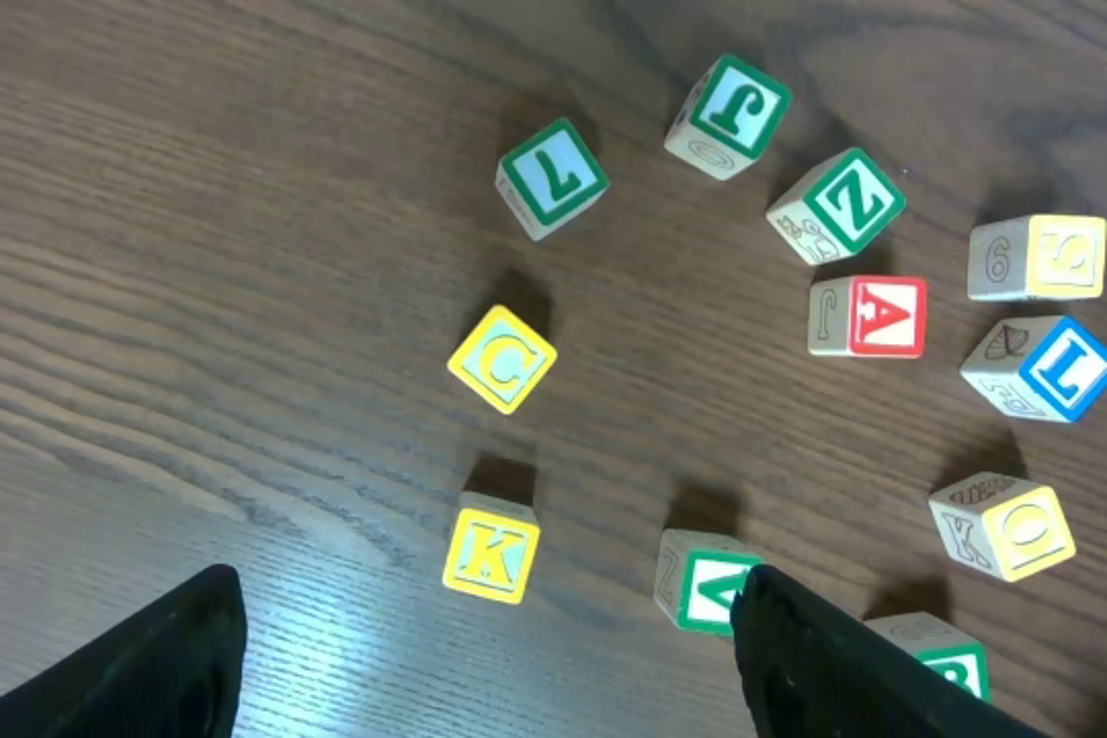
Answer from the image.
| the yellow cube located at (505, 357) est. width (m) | 0.029 |
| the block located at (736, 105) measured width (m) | 0.034 |
